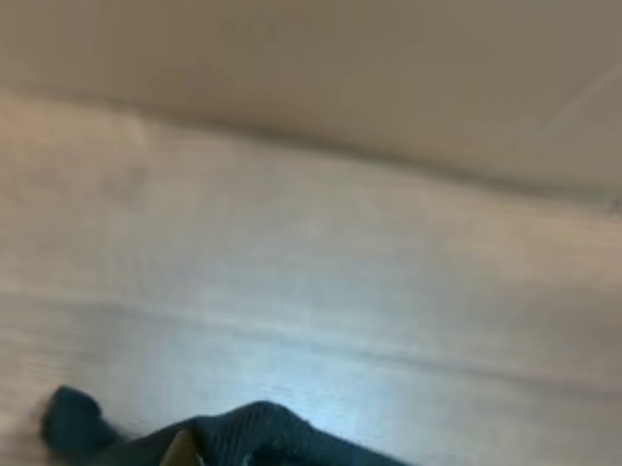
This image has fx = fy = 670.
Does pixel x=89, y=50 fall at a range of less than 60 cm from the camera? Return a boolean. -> True
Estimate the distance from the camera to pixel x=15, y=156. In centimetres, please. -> 49.8 cm, roughly.
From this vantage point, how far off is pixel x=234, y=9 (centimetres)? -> 41.8 cm.
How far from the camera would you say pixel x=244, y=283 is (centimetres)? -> Roughly 51.0 cm from the viewpoint.
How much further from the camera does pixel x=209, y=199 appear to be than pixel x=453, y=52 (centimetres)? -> Something like 8.1 cm.
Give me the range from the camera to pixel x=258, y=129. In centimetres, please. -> I'd estimate 55.6 cm.
